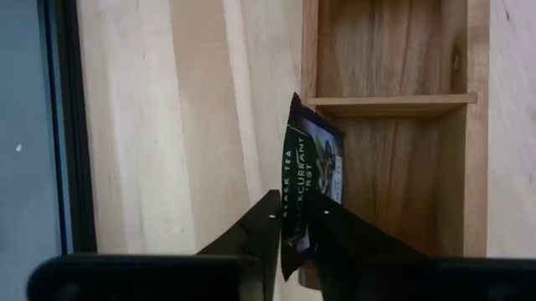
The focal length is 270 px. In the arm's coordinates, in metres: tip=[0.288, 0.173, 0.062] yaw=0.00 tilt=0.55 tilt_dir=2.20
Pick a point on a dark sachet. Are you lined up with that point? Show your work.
Dark sachet: at (313, 147)
Spot straight below the gripper: (295, 200)
Gap right in the image ≈ 0.007 m
Gap up in the image ≈ 0.021 m
Image right, in the arm's axes = (cos(yaw), sin(yaw)) = (cos(0.00), sin(0.00)) = (1.000, 0.000)
Image up, in the arm's axes = (-sin(yaw), cos(yaw)) = (0.000, 1.000)
Move = gap right × image right + gap up × image up = 0.007 × (1.000, 0.000) + 0.021 × (0.000, 1.000) = (0.007, 0.021) m
Goal = tip + move = (0.288, 0.173) + (0.007, 0.021) = (0.295, 0.194) m
Distance to move = √(0.007² + 0.021²) = 0.022 m
Lined up (within 0.02 m)? 0.022 ≥ 0.02, so no
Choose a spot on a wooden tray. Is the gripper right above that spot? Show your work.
Wooden tray: at (395, 51)
Spot straight below the gripper: (295, 200)
Gap right in the image ≈ 0.046 m
Gap up in the image ≈ 0.084 m
Image right, in the arm's axes = (cos(yaw), sin(yaw)) = (cos(0.00), sin(0.00)) = (1.000, 0.000)
Image up, in the arm's axes = (-sin(yaw), cos(yaw)) = (0.000, 1.000)
Move = gap right × image right + gap up × image up = 0.046 × (1.000, 0.000) + 0.084 × (0.000, 1.000) = (0.046, 0.084) m
Goal = tip + move = (0.288, 0.173) + (0.046, 0.084) = (0.334, 0.257) m
Distance to move = √(0.046² + 0.084²) = 0.096 m
Lined up (within 0.02 m)? 0.096 ≥ 0.02, so no
